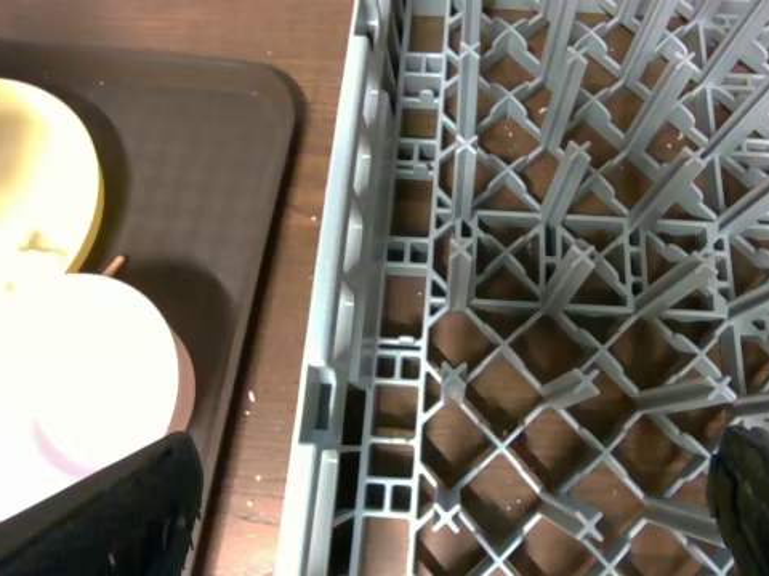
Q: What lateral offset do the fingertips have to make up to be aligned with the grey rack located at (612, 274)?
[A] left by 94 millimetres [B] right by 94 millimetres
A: [B] right by 94 millimetres
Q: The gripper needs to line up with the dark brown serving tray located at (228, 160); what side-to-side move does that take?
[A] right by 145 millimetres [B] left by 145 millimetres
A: [B] left by 145 millimetres
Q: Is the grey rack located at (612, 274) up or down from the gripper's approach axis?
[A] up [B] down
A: [B] down
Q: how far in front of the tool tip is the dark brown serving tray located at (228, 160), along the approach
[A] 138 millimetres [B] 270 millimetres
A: [B] 270 millimetres
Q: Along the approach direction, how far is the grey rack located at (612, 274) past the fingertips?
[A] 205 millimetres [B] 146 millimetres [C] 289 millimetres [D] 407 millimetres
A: [A] 205 millimetres
